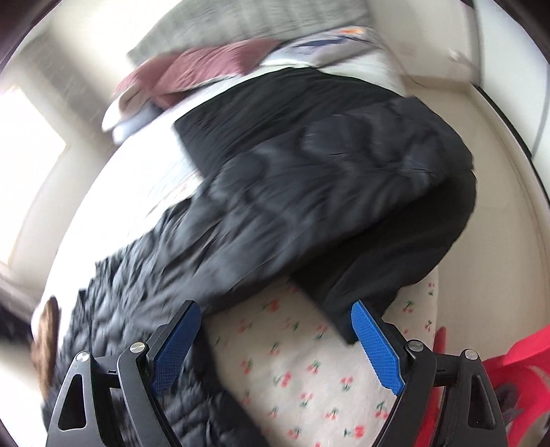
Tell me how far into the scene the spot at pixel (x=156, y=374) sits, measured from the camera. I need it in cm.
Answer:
Maybe 5.5 centimeters.
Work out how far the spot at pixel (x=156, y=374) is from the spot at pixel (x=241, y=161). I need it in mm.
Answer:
The distance is about 237 millimeters.
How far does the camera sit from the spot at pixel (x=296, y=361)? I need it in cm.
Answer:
It's roughly 16.4 centimeters from the lens.
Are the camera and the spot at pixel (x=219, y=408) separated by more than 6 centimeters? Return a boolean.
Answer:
True
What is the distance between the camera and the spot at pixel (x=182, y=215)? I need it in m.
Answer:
Estimated at 0.276 meters.
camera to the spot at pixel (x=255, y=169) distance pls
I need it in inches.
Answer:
9.3 inches from the camera.
